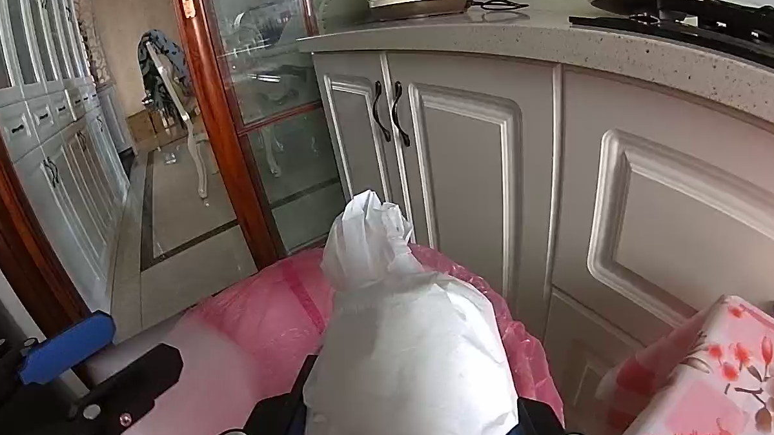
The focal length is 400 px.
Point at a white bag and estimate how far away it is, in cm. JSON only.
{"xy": [412, 397], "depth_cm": 8.6}
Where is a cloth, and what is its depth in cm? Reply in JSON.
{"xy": [153, 83], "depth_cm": 187.8}
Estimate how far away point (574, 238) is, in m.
0.49
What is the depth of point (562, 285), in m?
0.55
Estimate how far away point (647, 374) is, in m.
0.40
